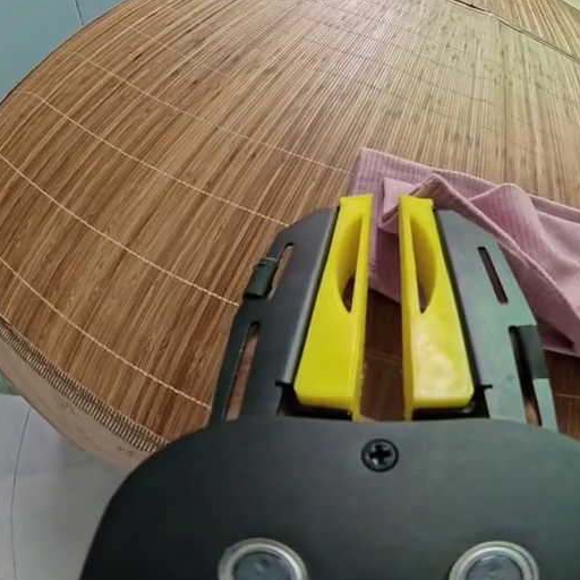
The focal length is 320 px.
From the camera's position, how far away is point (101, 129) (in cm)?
33.2

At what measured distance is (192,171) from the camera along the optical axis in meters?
0.331

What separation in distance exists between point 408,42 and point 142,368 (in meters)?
0.621

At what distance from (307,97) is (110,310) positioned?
0.339 m

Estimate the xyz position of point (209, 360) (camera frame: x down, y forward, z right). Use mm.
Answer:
(61, 275, -69)

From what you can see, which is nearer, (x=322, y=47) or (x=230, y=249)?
(x=230, y=249)

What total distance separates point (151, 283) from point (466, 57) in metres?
0.625

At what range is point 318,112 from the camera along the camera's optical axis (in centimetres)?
36.1

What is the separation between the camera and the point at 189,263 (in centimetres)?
30.0

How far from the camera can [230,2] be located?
42.7cm

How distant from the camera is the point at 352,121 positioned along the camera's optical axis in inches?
14.05

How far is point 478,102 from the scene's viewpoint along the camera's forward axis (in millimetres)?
373

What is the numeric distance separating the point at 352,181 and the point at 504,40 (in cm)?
61.0

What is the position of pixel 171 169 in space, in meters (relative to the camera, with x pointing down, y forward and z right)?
(-0.123, 0.330, -0.136)

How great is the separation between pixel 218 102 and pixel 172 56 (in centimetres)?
12.7

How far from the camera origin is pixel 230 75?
1.239 feet

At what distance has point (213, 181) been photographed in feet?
1.076

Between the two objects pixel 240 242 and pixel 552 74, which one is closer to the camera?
pixel 240 242

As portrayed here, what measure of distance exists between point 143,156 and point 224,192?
112 mm

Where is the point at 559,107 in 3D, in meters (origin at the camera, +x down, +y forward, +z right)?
(-0.328, 0.382, 0.502)
